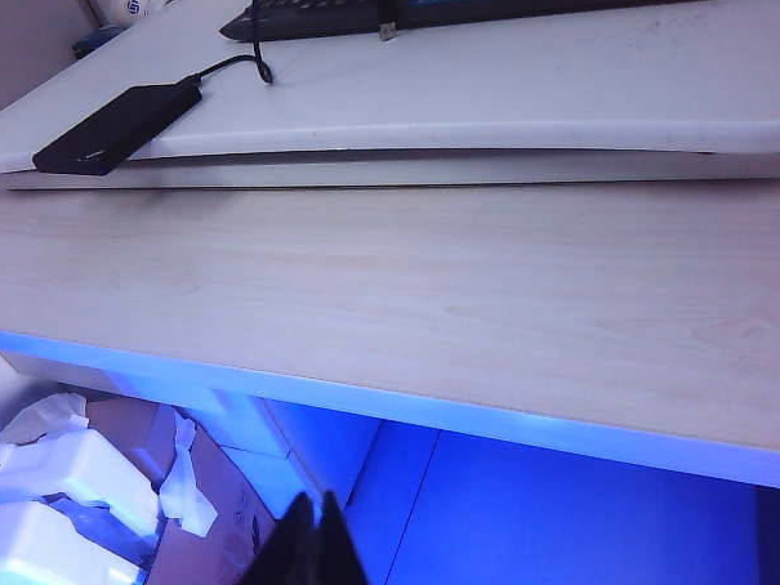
### Is the portable hard drive @ (120, 126)'s pixel x-coordinate greater than half the image width?
No

### If the gripper must move toward the raised white platform @ (495, 94), should it shift right or left in the camera image?
Right

### Would packing the portable hard drive @ (120, 126) away shrink the tally of items right of the gripper in the camera's view?
No

